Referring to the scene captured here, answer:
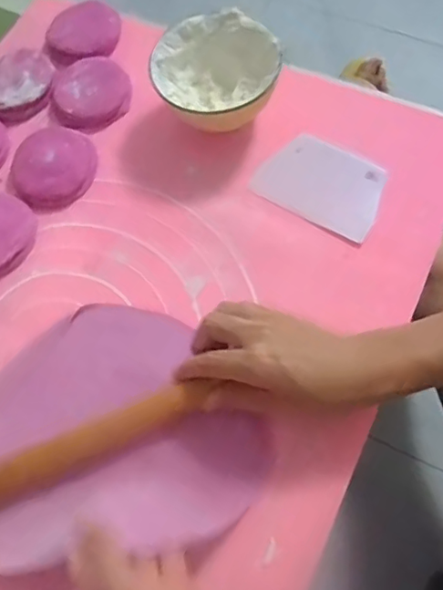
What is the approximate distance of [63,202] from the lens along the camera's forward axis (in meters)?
0.516

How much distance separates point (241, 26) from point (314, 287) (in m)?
0.246

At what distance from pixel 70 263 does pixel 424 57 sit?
1.016 m

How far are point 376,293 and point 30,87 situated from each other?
0.392 m

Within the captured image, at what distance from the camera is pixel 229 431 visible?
1.387 ft

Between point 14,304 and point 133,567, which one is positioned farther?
point 14,304

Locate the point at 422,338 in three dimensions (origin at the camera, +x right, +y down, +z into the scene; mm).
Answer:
(136, 30, 377)

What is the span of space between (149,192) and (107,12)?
215mm

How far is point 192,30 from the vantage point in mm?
517

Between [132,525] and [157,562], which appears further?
[132,525]

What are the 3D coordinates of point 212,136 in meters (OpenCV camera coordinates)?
(-0.008, -0.146, 0.518)

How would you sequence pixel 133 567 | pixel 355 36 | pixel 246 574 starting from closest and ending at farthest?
pixel 133 567
pixel 246 574
pixel 355 36

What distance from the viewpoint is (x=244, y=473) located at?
41.3 cm

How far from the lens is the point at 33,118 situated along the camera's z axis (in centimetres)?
56.2

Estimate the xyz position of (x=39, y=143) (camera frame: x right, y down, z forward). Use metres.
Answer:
(-0.171, -0.142, 0.534)

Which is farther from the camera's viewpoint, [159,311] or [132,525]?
[159,311]

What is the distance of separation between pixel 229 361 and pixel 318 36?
1.098 m

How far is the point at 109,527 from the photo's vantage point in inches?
15.27

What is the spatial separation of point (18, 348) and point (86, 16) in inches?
13.82

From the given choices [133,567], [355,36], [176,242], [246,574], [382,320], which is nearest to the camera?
[133,567]

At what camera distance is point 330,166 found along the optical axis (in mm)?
516

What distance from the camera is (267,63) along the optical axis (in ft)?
1.659

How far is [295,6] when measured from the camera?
1.225 metres
